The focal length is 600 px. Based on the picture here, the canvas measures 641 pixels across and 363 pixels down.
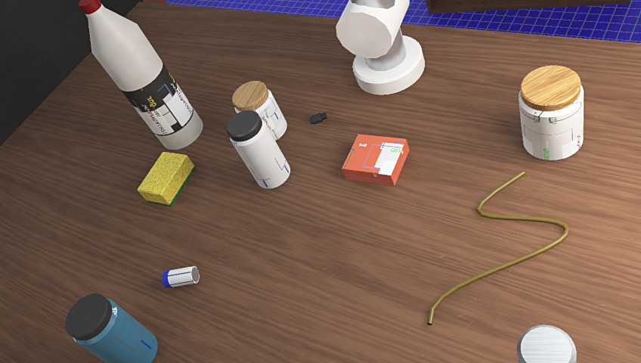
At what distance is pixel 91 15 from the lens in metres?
0.950

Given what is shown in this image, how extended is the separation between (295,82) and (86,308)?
57.4 centimetres

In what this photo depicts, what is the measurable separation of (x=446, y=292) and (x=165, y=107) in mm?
595

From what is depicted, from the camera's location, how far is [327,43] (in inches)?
47.27

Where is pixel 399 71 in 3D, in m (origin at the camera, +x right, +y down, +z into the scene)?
(0.135, -0.188, 1.027)

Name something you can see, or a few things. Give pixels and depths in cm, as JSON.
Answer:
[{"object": "plug", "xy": [317, 118], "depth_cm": 105.9}, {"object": "sponge", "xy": [166, 178], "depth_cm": 104.3}, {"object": "battery", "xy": [180, 277], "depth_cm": 91.4}, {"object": "bottle", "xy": [141, 76], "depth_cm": 101.6}]

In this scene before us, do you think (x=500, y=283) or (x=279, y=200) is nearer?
(x=500, y=283)

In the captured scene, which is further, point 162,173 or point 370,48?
point 162,173

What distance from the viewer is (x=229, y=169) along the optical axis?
41.91 inches

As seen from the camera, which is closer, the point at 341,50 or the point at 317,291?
the point at 317,291

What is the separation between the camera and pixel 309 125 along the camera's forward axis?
106.7 centimetres

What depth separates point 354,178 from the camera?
37.41 inches

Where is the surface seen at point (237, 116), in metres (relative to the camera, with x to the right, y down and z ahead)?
(-0.128, -0.100, 0.931)

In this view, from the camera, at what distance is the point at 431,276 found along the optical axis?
0.806m

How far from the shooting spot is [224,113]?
1168 mm

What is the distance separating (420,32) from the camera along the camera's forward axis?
1.130 metres

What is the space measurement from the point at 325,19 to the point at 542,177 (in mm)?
606

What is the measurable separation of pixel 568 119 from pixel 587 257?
0.592 feet
